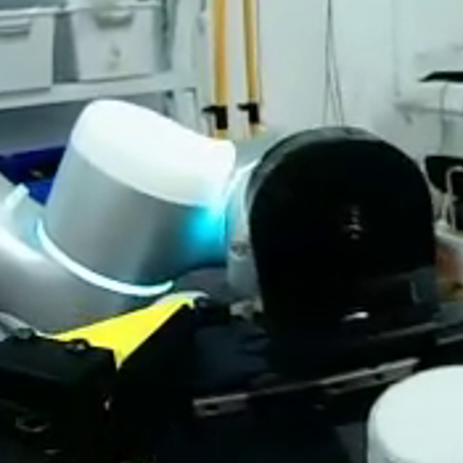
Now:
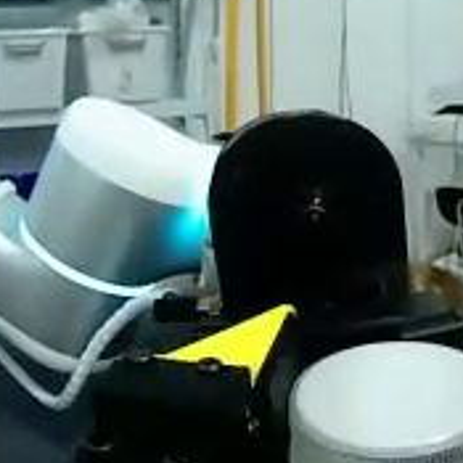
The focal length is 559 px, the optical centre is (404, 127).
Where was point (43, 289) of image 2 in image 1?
[66, 294]
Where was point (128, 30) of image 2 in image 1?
[115, 6]
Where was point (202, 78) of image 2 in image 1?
[190, 51]
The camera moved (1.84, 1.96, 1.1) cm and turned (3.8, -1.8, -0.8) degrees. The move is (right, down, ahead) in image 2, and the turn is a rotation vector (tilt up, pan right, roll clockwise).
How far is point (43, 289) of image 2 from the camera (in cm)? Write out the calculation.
Same point in image 1: (66, 294)
Lens distortion: too large to triangulate
Estimated depth ≈ 26.3 cm
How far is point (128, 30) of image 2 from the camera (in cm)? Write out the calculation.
Same point in image 1: (115, 6)
Lens distortion: too large to triangulate
Estimated depth ≈ 140.7 cm
